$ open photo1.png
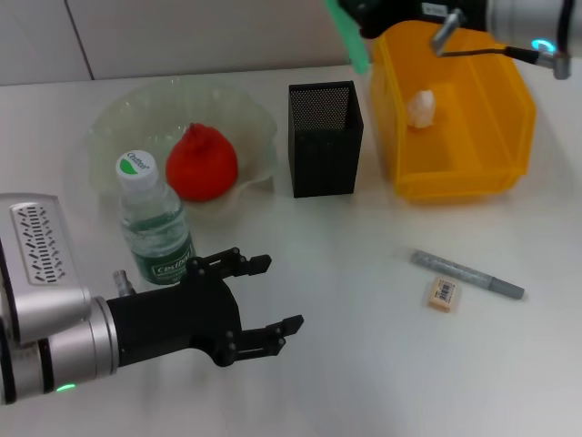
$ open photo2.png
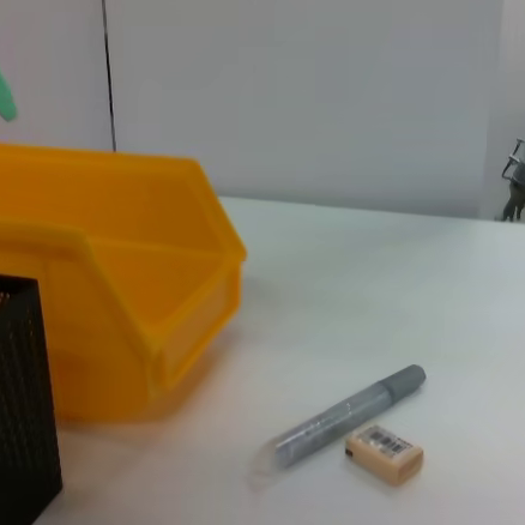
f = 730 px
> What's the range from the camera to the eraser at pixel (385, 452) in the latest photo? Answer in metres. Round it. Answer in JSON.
{"result_m": 0.36}
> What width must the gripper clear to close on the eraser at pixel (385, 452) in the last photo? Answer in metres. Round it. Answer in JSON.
{"result_m": 0.02}
